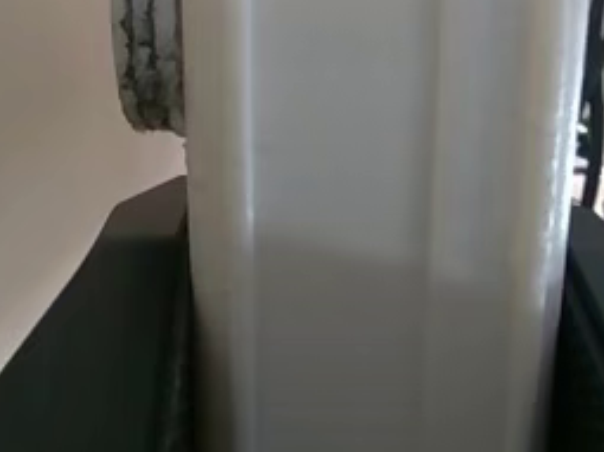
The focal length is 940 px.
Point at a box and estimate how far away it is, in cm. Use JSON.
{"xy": [365, 235], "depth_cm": 6.4}
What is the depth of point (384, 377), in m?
0.065
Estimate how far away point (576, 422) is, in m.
0.065
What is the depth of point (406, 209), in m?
0.064
